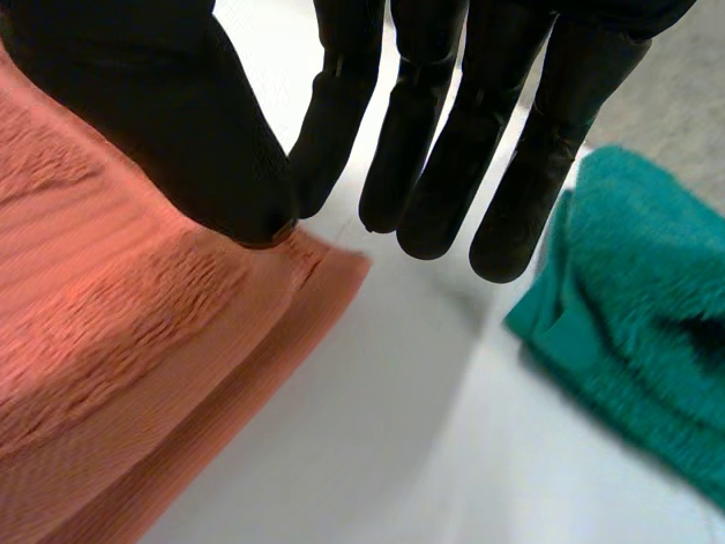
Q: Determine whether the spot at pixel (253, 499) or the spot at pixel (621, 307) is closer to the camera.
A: the spot at pixel (253, 499)
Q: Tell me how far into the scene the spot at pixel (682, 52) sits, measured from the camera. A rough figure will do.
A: about 419 millimetres
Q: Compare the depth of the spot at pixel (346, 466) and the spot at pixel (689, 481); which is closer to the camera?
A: the spot at pixel (346, 466)
